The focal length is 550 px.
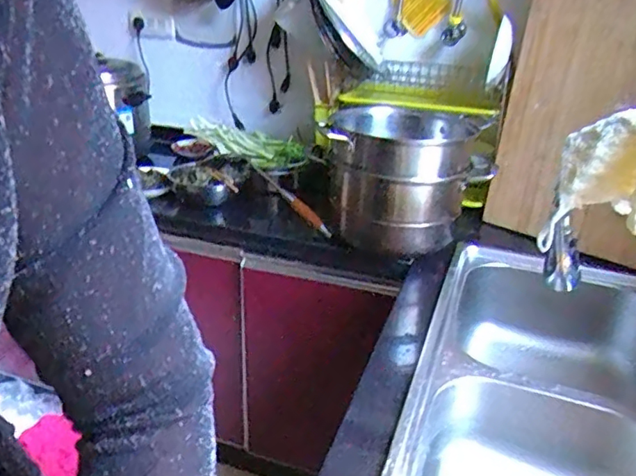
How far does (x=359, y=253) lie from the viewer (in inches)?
41.61

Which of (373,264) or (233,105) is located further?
(233,105)

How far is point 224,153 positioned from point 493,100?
624 mm

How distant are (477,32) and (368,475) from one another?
0.91 meters

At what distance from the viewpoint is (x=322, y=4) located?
1.10 meters

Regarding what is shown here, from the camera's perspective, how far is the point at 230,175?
3.935ft

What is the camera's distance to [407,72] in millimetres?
1248

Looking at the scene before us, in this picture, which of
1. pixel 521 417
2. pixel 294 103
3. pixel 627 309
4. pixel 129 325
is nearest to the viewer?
pixel 129 325

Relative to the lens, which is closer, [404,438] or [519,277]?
[404,438]

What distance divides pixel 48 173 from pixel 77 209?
0.02 metres

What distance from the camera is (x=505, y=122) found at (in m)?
1.12

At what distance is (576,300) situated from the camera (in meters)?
1.05

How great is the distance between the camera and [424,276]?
1008mm

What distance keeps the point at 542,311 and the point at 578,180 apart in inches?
19.39

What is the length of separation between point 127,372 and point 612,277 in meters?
0.98

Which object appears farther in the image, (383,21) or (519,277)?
(383,21)

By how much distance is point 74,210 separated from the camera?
0.753 feet

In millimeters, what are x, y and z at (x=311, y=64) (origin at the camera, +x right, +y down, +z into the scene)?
(-15, -378, 1188)

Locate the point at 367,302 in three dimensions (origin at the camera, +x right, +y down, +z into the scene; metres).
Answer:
(0.097, 0.126, 1.074)

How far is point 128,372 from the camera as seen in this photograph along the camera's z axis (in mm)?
281

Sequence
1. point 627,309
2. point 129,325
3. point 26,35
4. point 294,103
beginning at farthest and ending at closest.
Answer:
point 294,103
point 627,309
point 129,325
point 26,35

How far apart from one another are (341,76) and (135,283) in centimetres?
101.9

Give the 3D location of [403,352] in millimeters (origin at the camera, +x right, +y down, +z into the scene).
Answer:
(163, 219, 1042)
